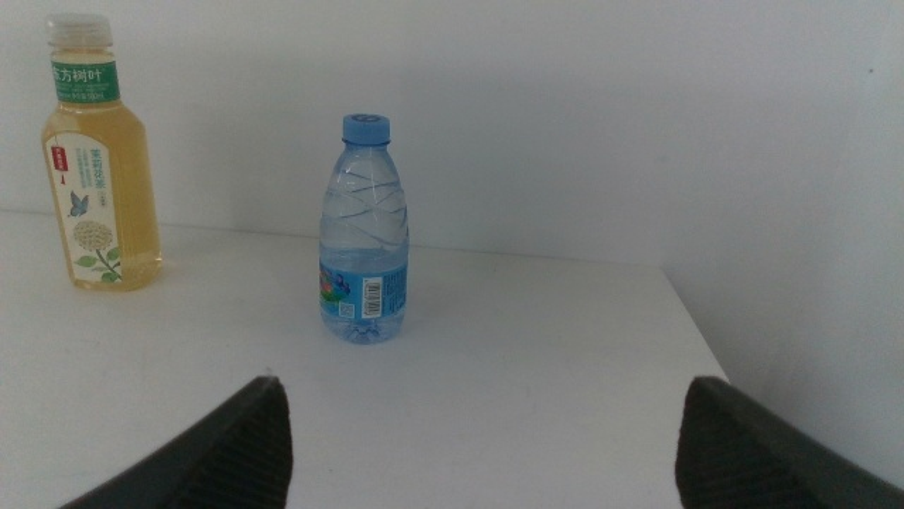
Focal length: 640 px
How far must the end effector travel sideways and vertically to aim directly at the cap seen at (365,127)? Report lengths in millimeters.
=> 66 to the left, 2 up
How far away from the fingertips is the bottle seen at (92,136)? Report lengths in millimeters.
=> 447
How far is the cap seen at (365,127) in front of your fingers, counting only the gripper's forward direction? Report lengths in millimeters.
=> 325
